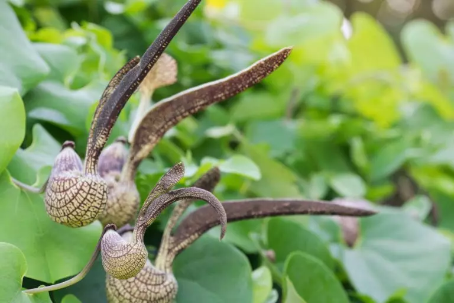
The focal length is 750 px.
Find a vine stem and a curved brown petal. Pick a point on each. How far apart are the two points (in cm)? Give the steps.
Vine stem: pixel (80, 274), depth: about 41.6 cm
Curved brown petal: pixel (253, 211), depth: about 46.1 cm
Difference across the image: about 10.3 cm
Depth difference = 46.1 - 41.6 = 4.5 cm
Distance = sqrt(difference across the image^2 + depth difference^2) = sqrt(10.3^2 + 4.5^2) = 11.2 cm
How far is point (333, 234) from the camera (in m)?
0.689
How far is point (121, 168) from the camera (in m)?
0.477
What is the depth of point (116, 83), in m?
0.437
